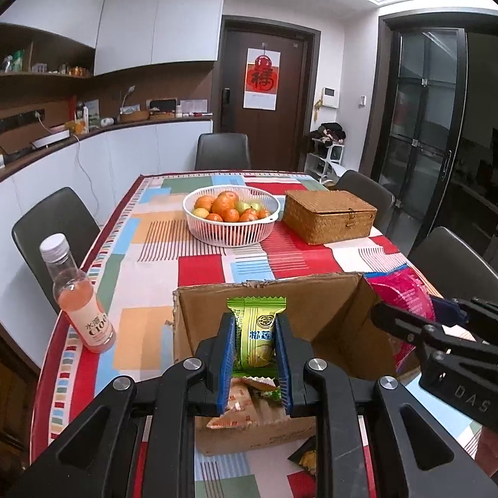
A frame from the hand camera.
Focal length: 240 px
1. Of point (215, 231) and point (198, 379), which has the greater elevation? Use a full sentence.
Of point (215, 231) and point (198, 379), point (198, 379) is higher.
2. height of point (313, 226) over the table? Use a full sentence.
Relative to the table, the height of point (313, 226) is 5.5 centimetres.
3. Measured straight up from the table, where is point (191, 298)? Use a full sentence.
Relative to the table, the height of point (191, 298) is 13.8 centimetres.
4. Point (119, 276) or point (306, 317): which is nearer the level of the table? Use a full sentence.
Of point (119, 276) and point (306, 317), point (119, 276) is lower.
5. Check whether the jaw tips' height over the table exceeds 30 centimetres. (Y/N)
N
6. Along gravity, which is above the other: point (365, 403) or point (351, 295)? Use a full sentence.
The one that's higher is point (365, 403).
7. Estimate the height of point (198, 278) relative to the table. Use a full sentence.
Point (198, 278) is 0.0 centimetres above the table.
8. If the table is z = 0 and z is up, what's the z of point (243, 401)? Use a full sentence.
Point (243, 401) is 3.9 centimetres above the table.
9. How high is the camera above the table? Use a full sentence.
The camera is 31.6 centimetres above the table.
